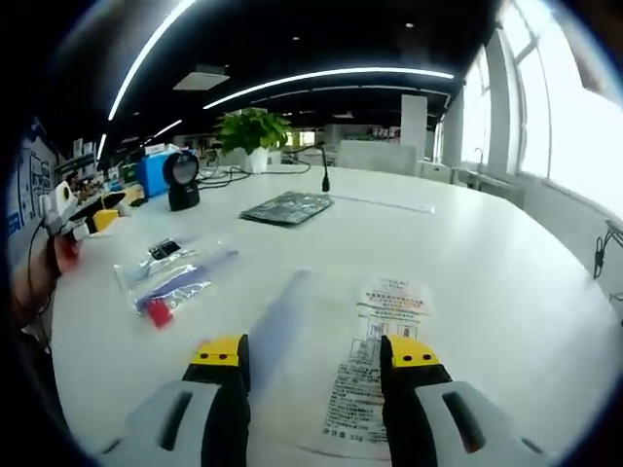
1. Tell me how far it is between point (392,294) and point (160,221). [centimetres]
~44.3 cm
2. Let me know the depth of point (370,66). [centimetres]
~270.3 cm
3. Camera-to-point (434,119) range (centimetres)?
~457.3 cm
4. please estimate depth for point (244,326)
[centimetres]
~13.4 cm
5. Please compute the straight-line distance between point (284,376) and point (244,326). [centimetres]
~5.0 cm
6. Tell me if point (343,299) is beyond 20 cm from the camera. True or false?
false
7. Give the depth of point (284,376) relative to the camera. [centimetres]
~10.1 cm
8. Point (392,294) and point (160,221): which one is nearer to the camera?
point (392,294)
